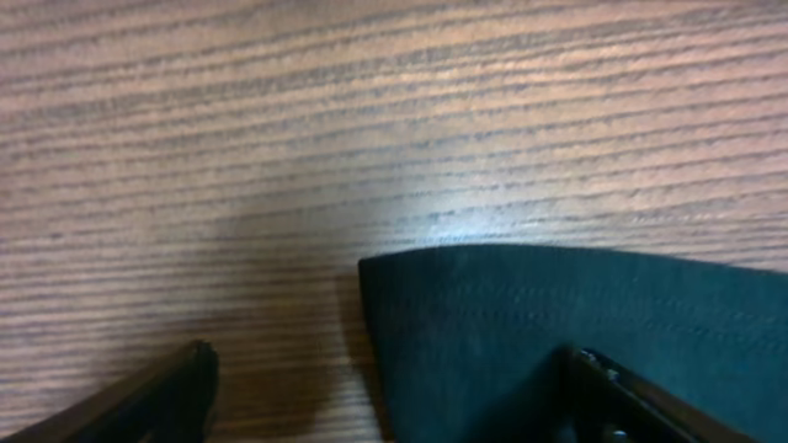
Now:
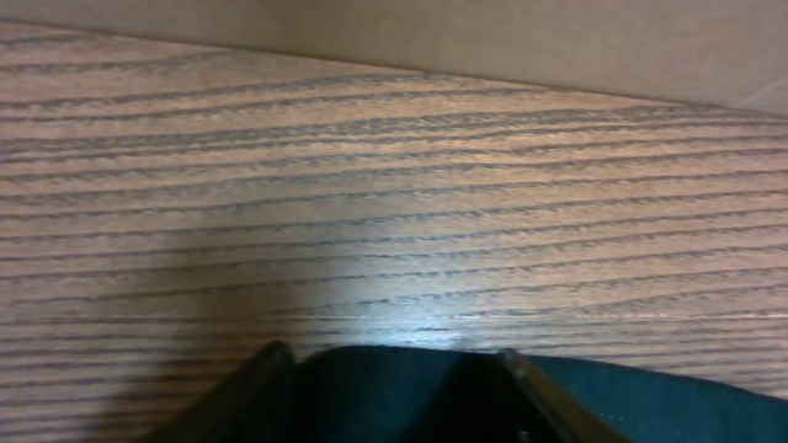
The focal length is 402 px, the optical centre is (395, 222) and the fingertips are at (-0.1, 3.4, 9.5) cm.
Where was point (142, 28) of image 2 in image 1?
out of view
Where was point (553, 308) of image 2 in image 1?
[609, 213]
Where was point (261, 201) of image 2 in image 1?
[335, 133]
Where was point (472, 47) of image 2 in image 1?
out of view
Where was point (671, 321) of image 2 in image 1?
[730, 221]
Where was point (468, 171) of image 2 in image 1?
[522, 91]
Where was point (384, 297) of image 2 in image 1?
[451, 209]
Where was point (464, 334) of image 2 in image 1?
[525, 238]
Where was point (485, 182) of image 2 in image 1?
[539, 100]
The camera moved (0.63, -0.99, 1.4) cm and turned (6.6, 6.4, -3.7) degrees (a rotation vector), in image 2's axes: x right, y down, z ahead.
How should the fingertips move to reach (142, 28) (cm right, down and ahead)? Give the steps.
Match in image 1: out of view, so can't triangulate
Depth ≈ 11.8 cm
Right of the camera = (x - centre x) × depth / focal length = (142 - 395) × 11.8 / 402 = -7.4 cm
Down from the camera = (y - centre y) × depth / focal length = (28 - 222) × 11.8 / 402 = -5.7 cm
Offset = (right, down, depth) - fingertips = (-7.4, -5.7, 11.8) - (-0.1, 3.4, 9.5) = (-7.3, -9.1, 2.3) cm
Between the fingers? no
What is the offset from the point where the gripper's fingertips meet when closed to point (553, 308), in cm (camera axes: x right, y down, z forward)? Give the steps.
Match in image 1: (609, 213)
Lens distortion: small
Corrected for the turn = (609, 213) rotated by (-6.6, -6.4, 3.7) degrees = (554, 271)
Parallax in y = 271 - 308 = -37 px
Pixels from centre = 271 - 222 = 49 px
Depth = (focal length × move down - pixels from centre × move ahead) / parallax = (402 × (-0.99) - 49 × 1.4) / (-37) = (-397.98 - 68.6) / (-37) = -466.58 / (-37) = 12.6 cm
Right of the camera = (x - centre x) × depth / focal length = (553 - 395) × 12.6 / 402 = 5.0 cm
Down from the camera = (y - centre y) × depth / focal length = (308 - 222) × 12.6 / 402 = 2.7 cm
Offset = (right, down, depth) - fingertips = (5.0, 2.7, 12.6) - (-0.1, 3.4, 9.5) = (5.1, -0.7, 3.1) cm
Between the fingers? no
